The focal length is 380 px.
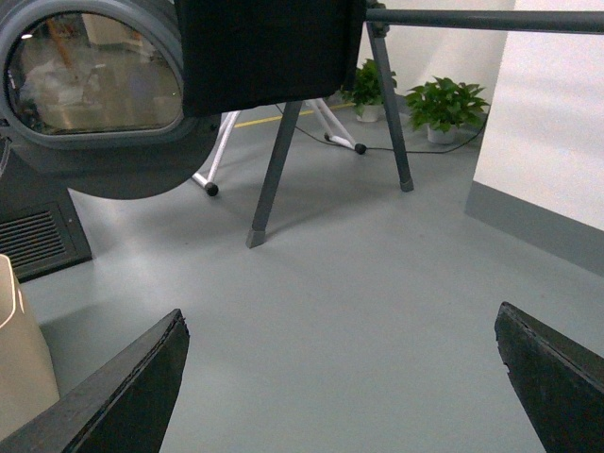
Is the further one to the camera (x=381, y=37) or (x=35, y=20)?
(x=381, y=37)

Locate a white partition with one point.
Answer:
(557, 142)

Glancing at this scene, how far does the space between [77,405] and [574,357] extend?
0.319ft

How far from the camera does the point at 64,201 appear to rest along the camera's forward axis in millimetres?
1222

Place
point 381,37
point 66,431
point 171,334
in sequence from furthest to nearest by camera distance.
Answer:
point 381,37 > point 171,334 > point 66,431

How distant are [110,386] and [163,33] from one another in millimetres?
811

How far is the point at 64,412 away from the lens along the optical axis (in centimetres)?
6.6

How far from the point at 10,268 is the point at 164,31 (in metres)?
0.55

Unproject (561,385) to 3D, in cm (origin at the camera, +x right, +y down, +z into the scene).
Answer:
(5.4, 3.2, 7.7)

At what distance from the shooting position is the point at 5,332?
61.9 cm

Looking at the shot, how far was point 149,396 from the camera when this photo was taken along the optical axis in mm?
79

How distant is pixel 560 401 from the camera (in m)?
0.08

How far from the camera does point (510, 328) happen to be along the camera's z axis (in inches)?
3.66

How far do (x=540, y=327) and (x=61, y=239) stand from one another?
4.229 feet

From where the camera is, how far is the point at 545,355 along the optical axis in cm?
8.0

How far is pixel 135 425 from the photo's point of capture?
2.94 inches

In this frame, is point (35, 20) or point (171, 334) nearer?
point (171, 334)

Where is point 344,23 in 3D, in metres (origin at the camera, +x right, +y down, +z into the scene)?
(0.101, -0.496, 0.889)
